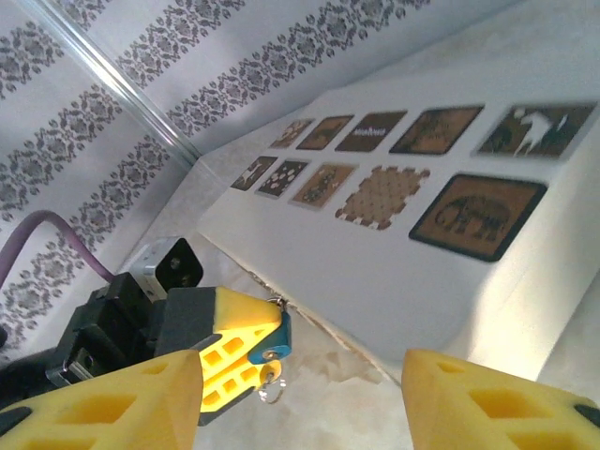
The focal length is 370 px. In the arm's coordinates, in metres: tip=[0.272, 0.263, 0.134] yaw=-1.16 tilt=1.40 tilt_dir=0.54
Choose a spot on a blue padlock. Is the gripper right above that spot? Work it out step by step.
Blue padlock: pixel (277, 330)
Going straight down, the gripper lands at: (375, 422)
Gap right in the image ~ -0.060 m
Gap up in the image ~ 0.073 m
Image right, in the arm's axes = (cos(yaw), sin(yaw)) = (cos(-1.16), sin(-1.16)) = (0.399, -0.917)
Image up, in the arm's axes = (-sin(yaw), cos(yaw)) = (0.917, 0.399)
Move = gap right * image right + gap up * image up = -0.060 * (0.399, -0.917) + 0.073 * (0.917, 0.399) = (0.043, 0.084) m
New position = tip + move = (0.272, 0.263) + (0.043, 0.084) = (0.315, 0.347) m
Length of the move = sqrt(0.043**2 + 0.084**2) = 0.094 m
Lined up (within 0.02 m)? 0.094 >= 0.02, so no
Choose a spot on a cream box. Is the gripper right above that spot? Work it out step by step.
Cream box: pixel (393, 271)
Going straight down, the gripper lands at: (375, 422)
Gap right in the image ~ 0.018 m
Gap up in the image ~ 0.053 m
Image right, in the arm's axes = (cos(yaw), sin(yaw)) = (cos(-1.16), sin(-1.16)) = (0.399, -0.917)
Image up, in the arm's axes = (-sin(yaw), cos(yaw)) = (0.917, 0.399)
Move = gap right * image right + gap up * image up = 0.018 * (0.399, -0.917) + 0.053 * (0.917, 0.399) = (0.056, 0.005) m
New position = tip + move = (0.272, 0.263) + (0.056, 0.005) = (0.328, 0.268) m
Length of the move = sqrt(0.056**2 + 0.005**2) = 0.056 m
Lined up (within 0.02 m)? 0.056 >= 0.02, so no
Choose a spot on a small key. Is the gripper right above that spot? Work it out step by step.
Small key: pixel (271, 372)
Going straight down, the gripper lands at: (375, 422)
Gap right in the image ~ -0.080 m
Gap up in the image ~ 0.064 m
Image right, in the arm's axes = (cos(yaw), sin(yaw)) = (cos(-1.16), sin(-1.16)) = (0.399, -0.917)
Image up, in the arm's axes = (-sin(yaw), cos(yaw)) = (0.917, 0.399)
Move = gap right * image right + gap up * image up = -0.080 * (0.399, -0.917) + 0.064 * (0.917, 0.399) = (0.027, 0.099) m
New position = tip + move = (0.272, 0.263) + (0.027, 0.099) = (0.299, 0.362) m
Length of the move = sqrt(0.027**2 + 0.099**2) = 0.103 m
Lined up (within 0.02 m)? 0.103 >= 0.02, so no
